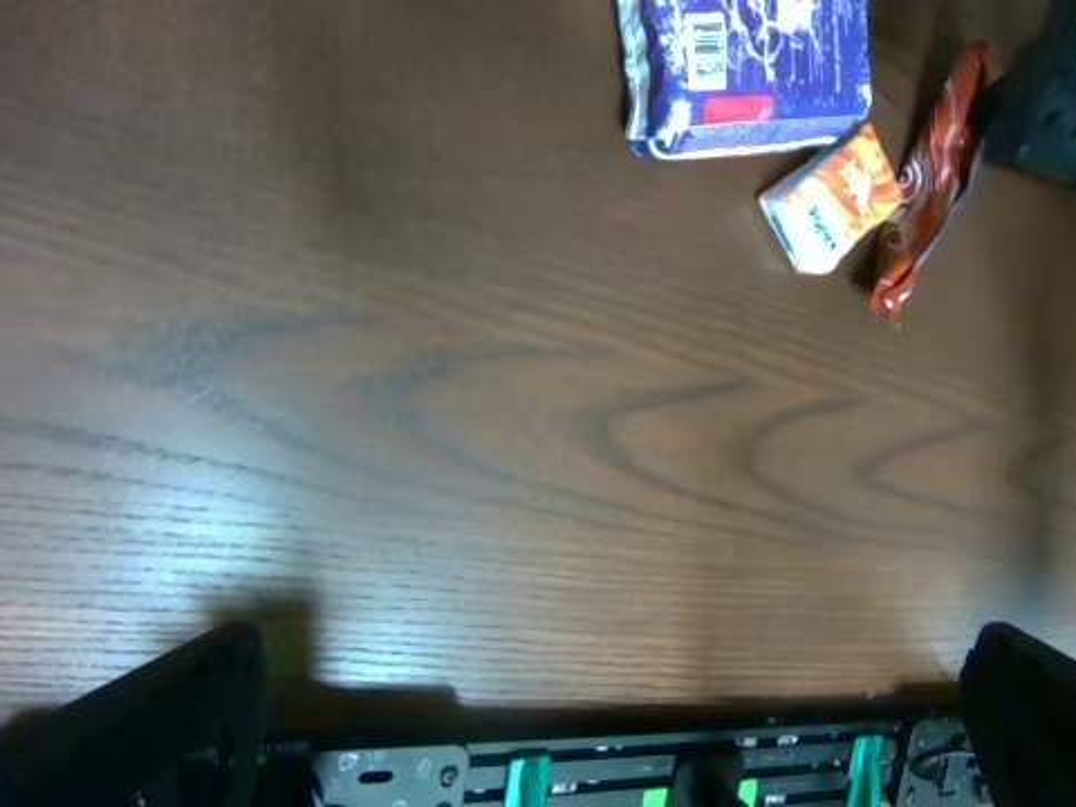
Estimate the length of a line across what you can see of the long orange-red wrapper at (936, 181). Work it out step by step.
Real size ≈ 3.7 cm
Opposite edges: (903, 166), (960, 193)
Size in the image = √((960 - 903)² + (193 - 166)²) = 63 px
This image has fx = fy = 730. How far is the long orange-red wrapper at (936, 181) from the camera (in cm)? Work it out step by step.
Distance from the camera = focal length · real size / size in the image = 730 · 3.7 / 63 = 42.9 cm
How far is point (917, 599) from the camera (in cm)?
51.7
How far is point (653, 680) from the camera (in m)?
0.434
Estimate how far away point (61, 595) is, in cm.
30.7
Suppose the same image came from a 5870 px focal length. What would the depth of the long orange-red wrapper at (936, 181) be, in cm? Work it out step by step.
Distance from the camera = focal length · real size / size in the image = 5870 · 3.7 / 63 = 344.7 cm
